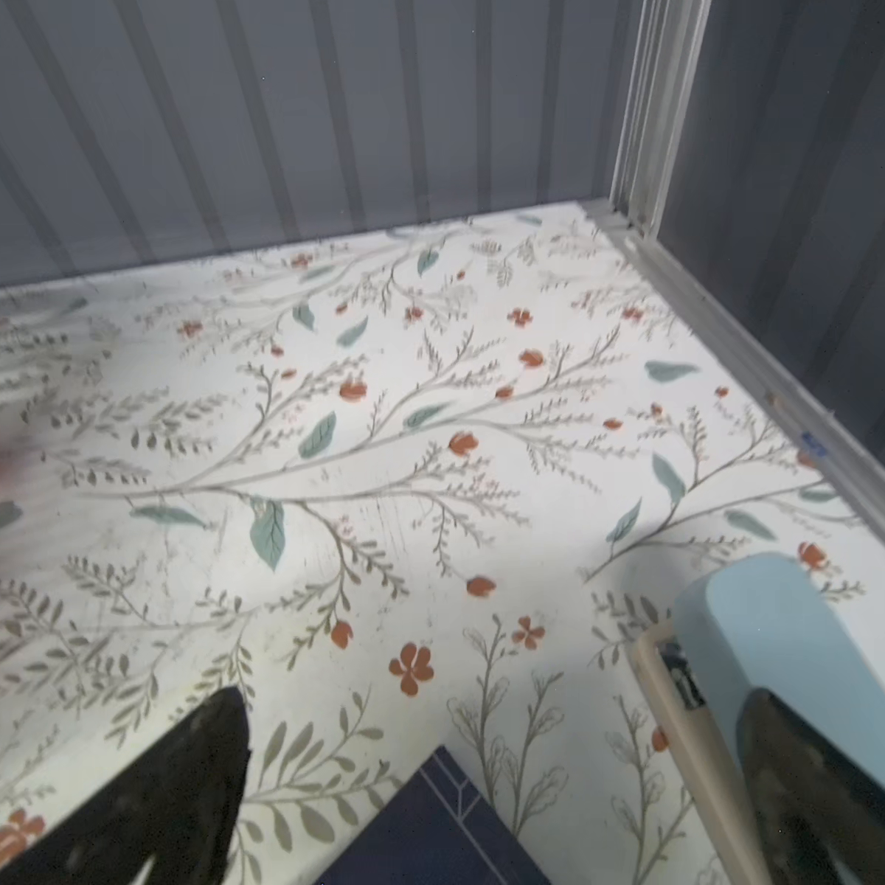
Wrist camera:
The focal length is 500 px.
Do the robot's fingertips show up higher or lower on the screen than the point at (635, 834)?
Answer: higher
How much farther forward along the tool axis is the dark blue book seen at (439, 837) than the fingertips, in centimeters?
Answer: 1.9
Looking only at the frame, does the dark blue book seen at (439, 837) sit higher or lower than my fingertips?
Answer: lower
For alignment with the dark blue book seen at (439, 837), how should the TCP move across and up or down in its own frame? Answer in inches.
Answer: left 0.7, down 3.0
